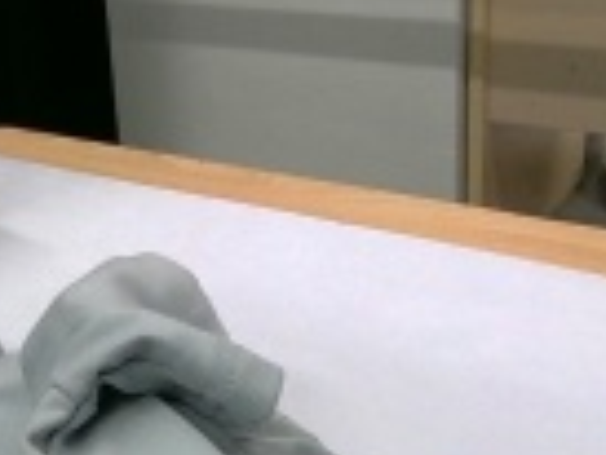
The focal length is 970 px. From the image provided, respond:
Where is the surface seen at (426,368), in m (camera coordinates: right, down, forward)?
(0.048, 0.056, 0.383)

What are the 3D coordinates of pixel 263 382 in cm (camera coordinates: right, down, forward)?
(-1.0, 3.6, 22.5)

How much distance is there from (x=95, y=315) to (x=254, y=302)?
21.9 centimetres

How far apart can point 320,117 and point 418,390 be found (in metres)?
1.34

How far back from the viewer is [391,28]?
61.26 inches

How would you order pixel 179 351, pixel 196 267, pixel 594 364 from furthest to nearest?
pixel 196 267 > pixel 594 364 > pixel 179 351

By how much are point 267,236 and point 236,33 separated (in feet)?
4.08

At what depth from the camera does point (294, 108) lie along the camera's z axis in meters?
1.70

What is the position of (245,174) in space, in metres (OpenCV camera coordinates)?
(-0.040, -0.036, 0.654)

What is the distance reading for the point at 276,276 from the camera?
467mm

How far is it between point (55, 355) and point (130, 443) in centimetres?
3.3

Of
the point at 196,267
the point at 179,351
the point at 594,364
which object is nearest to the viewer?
the point at 179,351

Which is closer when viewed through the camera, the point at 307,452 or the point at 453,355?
the point at 307,452

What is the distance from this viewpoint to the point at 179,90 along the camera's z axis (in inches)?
71.53

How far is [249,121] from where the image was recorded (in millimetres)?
1761

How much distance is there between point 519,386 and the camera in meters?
0.37

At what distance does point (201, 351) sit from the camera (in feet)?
0.72

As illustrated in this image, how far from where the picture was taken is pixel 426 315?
1.388 ft

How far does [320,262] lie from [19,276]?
0.502 feet

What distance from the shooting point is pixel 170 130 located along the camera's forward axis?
1868 millimetres

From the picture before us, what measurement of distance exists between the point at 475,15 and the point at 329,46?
0.815 feet

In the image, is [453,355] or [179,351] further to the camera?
[453,355]

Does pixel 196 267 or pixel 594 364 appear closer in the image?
pixel 594 364
